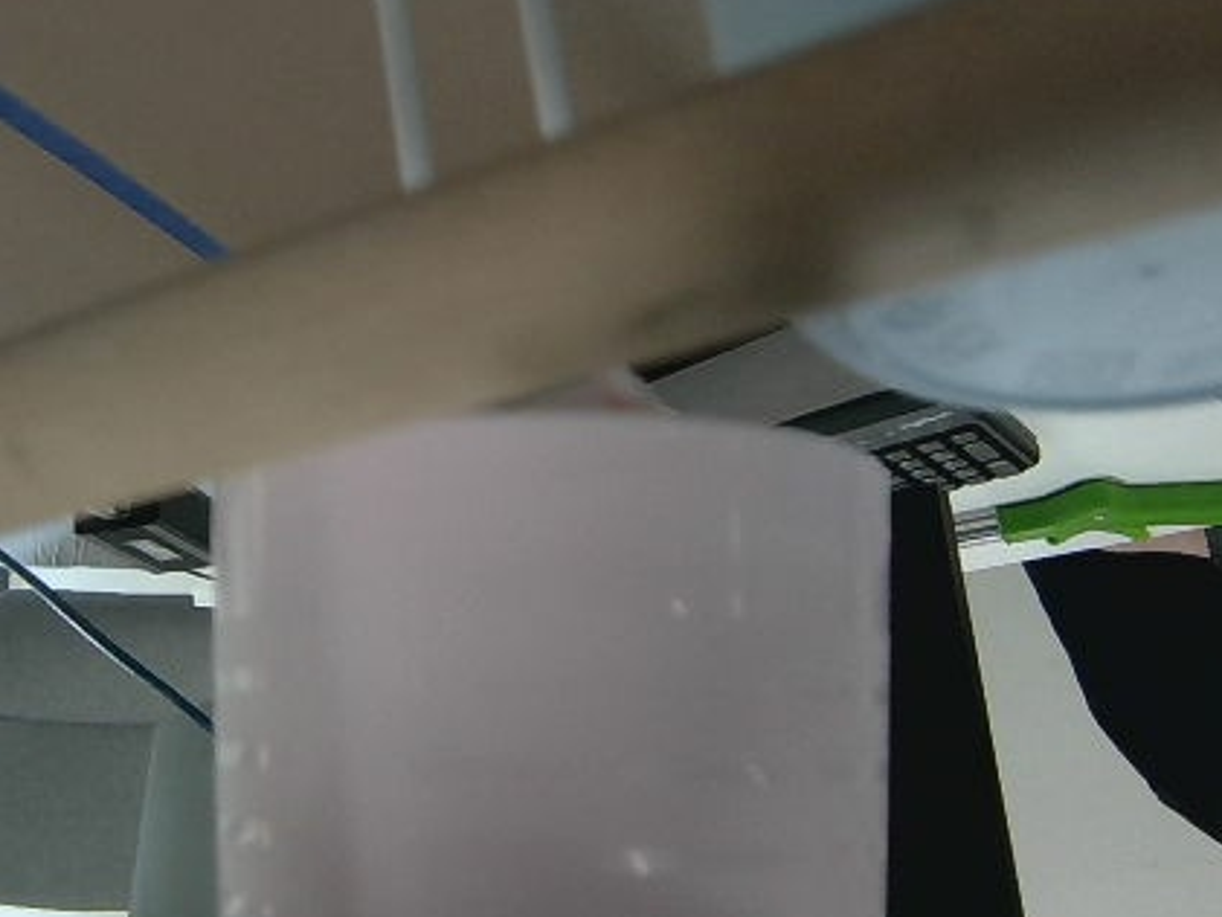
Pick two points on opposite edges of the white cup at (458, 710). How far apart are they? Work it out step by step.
Actual span ≈ 5.3 cm
Endpoints: (219, 710), (886, 710)
Span in pixels = 886 − 219 = 667 px
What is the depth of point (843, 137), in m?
0.061
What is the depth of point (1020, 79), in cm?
5.8
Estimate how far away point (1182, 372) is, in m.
0.111
